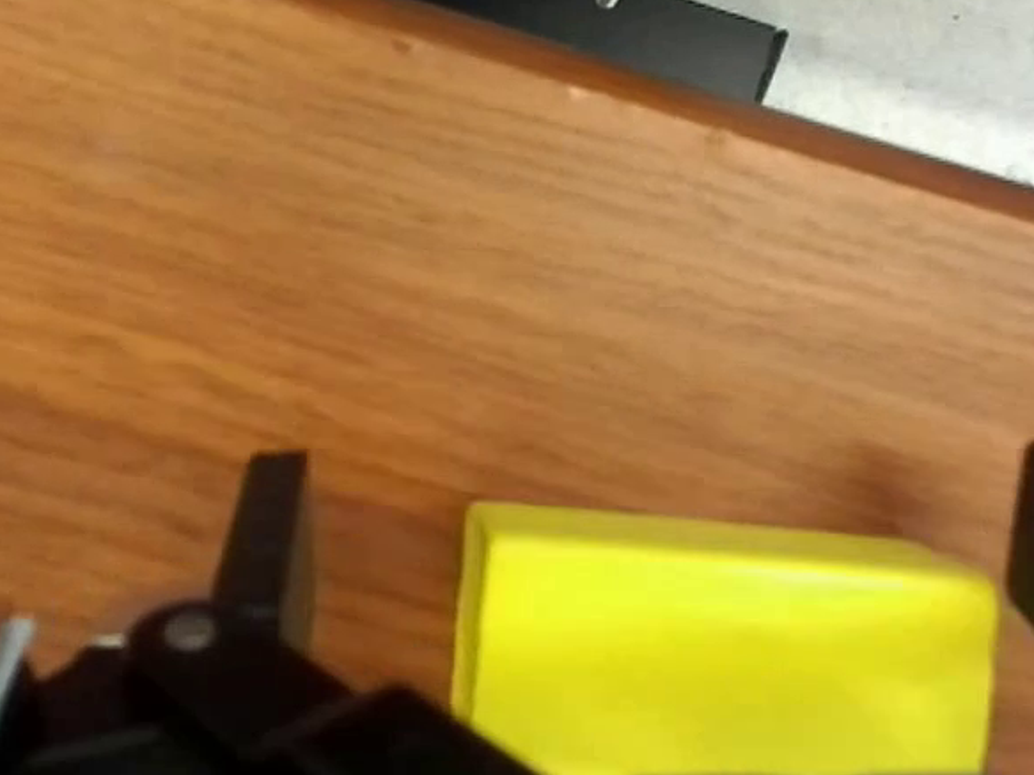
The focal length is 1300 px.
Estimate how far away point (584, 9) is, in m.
0.929
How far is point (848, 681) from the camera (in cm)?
15.8
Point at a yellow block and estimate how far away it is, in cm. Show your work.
Location: (689, 648)
Edge pixels: (458, 638), (990, 683)
Size in pixels = sqrt((990 - 458)^2 + (683 - 638)^2) = 534 px
Real size ≈ 6.6 cm
Depth = focal length * real size / size in pixels = 1300 * 6.6 / 534 = 16.1 cm
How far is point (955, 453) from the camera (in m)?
0.185
